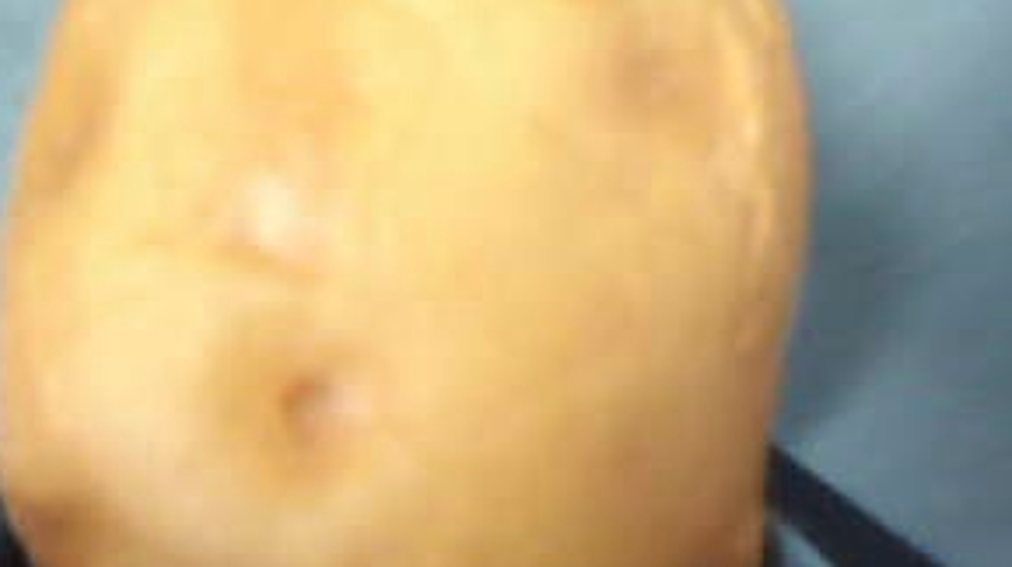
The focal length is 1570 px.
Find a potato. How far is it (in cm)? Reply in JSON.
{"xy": [407, 215], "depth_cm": 8.9}
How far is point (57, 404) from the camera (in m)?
0.095
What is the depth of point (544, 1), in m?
0.094
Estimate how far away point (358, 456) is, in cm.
8.8
